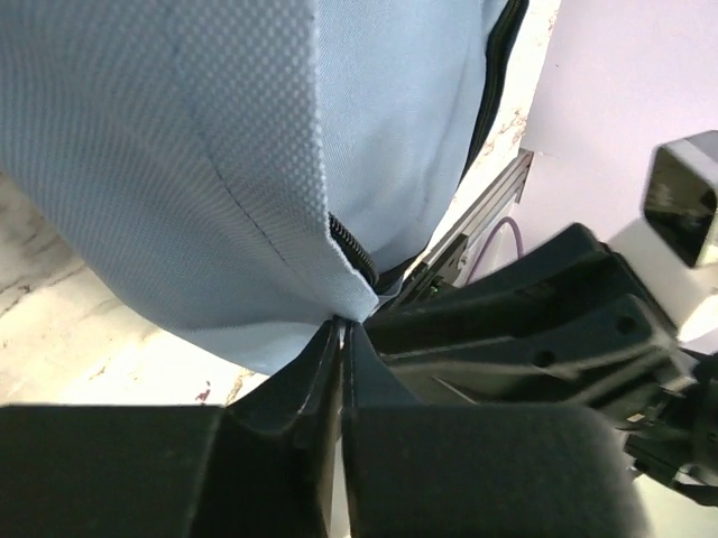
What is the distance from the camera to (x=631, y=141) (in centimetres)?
55.6

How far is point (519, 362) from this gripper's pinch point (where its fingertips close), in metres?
0.077

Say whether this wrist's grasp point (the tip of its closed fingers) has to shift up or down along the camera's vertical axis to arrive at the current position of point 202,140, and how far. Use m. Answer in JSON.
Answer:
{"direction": "up", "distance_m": 0.044}

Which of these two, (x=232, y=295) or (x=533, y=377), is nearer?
(x=232, y=295)

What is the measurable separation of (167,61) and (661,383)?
190mm

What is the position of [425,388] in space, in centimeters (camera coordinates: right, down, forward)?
(2.8, 5.1, 19.6)

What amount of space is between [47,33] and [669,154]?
0.203m

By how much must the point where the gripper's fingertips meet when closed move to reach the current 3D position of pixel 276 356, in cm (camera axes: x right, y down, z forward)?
(-2.7, 1.3, 2.1)

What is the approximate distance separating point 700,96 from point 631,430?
446 mm

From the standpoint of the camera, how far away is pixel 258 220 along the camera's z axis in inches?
3.93

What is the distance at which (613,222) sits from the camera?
0.637 metres

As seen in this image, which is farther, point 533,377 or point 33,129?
point 533,377

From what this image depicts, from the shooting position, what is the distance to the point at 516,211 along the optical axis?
722 millimetres

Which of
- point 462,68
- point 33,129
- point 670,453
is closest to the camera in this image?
point 33,129

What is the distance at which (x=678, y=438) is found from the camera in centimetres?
22.7

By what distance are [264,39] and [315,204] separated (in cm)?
3.4

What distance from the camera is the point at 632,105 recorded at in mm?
528

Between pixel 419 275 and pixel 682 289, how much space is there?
0.291 metres

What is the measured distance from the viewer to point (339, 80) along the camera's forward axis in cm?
19.7

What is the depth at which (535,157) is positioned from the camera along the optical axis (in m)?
0.646

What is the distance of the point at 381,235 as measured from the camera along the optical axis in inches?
11.44

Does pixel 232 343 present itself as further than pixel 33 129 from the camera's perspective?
Yes

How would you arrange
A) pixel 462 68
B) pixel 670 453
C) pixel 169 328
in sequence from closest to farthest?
1. pixel 169 328
2. pixel 670 453
3. pixel 462 68

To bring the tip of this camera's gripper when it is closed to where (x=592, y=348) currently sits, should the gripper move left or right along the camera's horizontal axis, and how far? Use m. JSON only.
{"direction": "right", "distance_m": 0.095}

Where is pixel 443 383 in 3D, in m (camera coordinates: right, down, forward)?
(0.035, 0.048, 0.192)

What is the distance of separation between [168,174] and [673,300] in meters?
0.191

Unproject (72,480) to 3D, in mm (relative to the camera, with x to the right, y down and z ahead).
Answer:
(-20, 14, 30)
